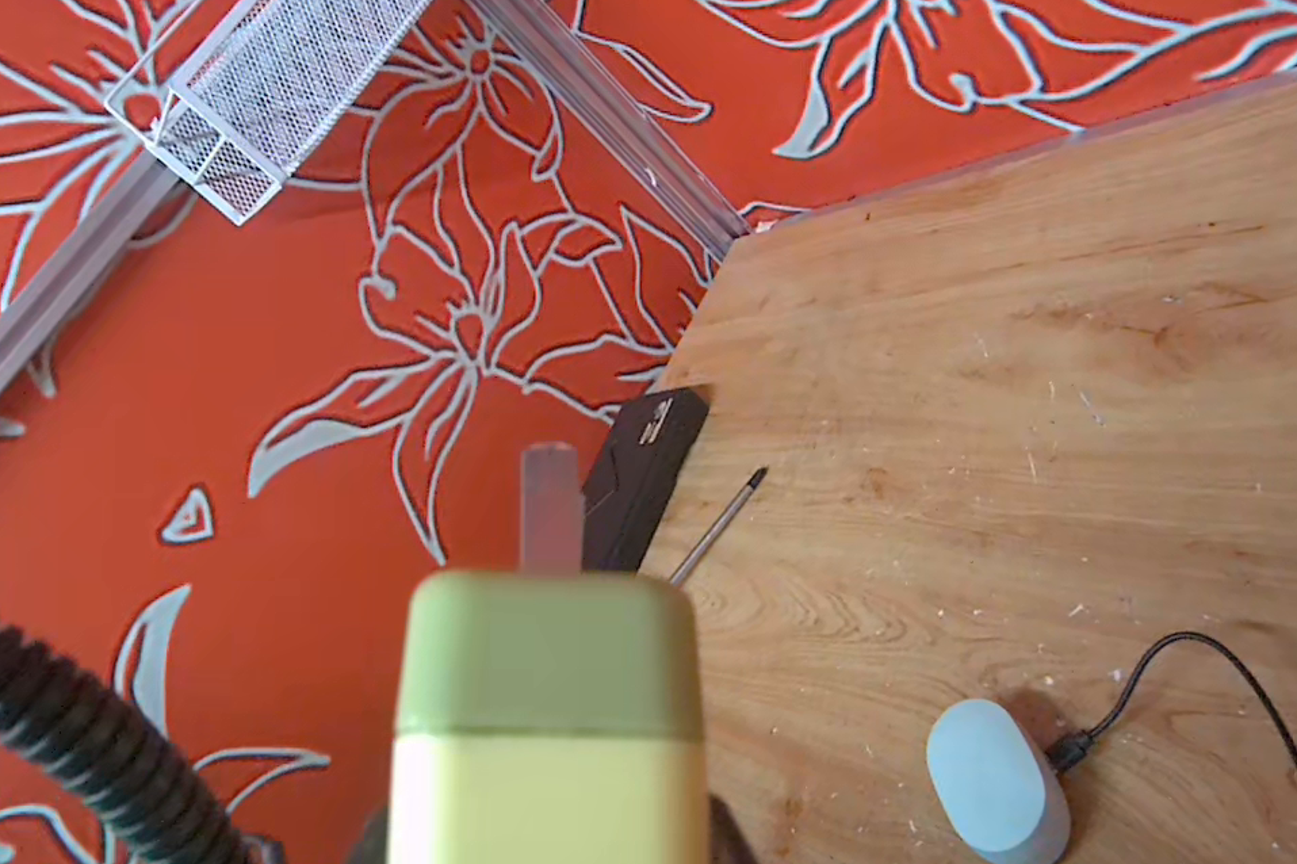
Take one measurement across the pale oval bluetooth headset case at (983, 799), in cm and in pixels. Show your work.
Real size ~ 4.2 cm
Edge pixels: (952, 824), (1042, 754)
Apparent size = sqrt((1042 - 952)**2 + (824 - 754)**2) = 114 px
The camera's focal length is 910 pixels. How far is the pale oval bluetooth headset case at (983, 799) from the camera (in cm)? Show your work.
Depth = focal length * real size / apparent size = 910 * 4.2 / 114 = 33.5 cm
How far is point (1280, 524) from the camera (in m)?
0.35
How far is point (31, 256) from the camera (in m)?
0.64
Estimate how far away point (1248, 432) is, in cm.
38.3
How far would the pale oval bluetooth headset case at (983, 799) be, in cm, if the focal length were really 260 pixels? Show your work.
Depth = focal length * real size / apparent size = 260 * 4.2 / 114 = 9.6 cm
